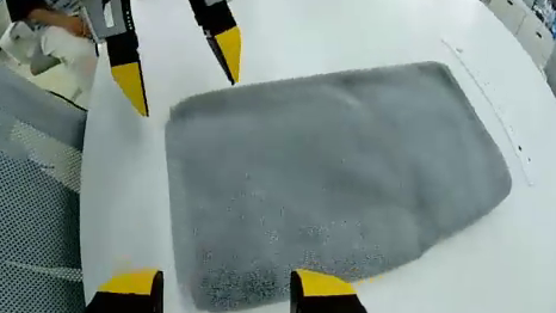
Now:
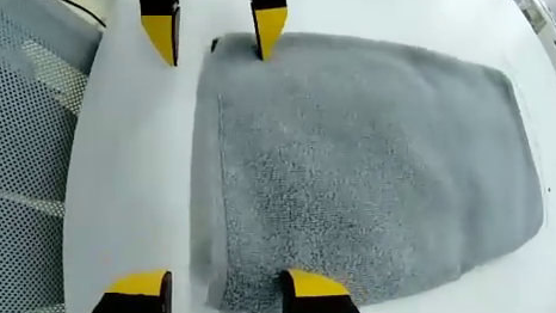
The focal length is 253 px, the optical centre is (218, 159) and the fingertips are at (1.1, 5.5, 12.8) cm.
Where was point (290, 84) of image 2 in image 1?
[238, 128]
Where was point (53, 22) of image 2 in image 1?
[44, 109]
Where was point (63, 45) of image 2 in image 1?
[57, 128]
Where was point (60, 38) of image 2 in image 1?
[53, 122]
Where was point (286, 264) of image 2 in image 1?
[254, 267]
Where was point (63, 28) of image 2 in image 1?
[54, 113]
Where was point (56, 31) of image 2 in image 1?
[49, 117]
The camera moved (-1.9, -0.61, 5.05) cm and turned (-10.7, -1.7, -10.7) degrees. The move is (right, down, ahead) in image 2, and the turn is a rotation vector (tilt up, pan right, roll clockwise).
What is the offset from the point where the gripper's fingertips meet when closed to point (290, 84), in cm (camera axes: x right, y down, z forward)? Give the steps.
Match in image 1: (238, 128)
Lens distortion: too large to triangulate
Depth by eye: about 15.6 cm
Right of the camera: about 4.7 cm
Down from the camera: about -5.0 cm
Offset = (right, down, depth) - fingertips = (4.7, -5.0, 15.6) - (1.1, 5.5, 12.8) = (3.6, -10.5, 2.8) cm
Between the fingers? no
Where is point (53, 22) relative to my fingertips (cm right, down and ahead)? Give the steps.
Match in image 1: (44, 109)
Lens distortion: too large to triangulate
Depth by eye: about 16.8 cm
Right of the camera: about -15.1 cm
Down from the camera: about -12.6 cm
Offset = (right, down, depth) - fingertips = (-15.1, -12.6, 16.8) - (1.1, 5.5, 12.8) = (-16.2, -18.1, 4.0) cm
Between the fingers? no
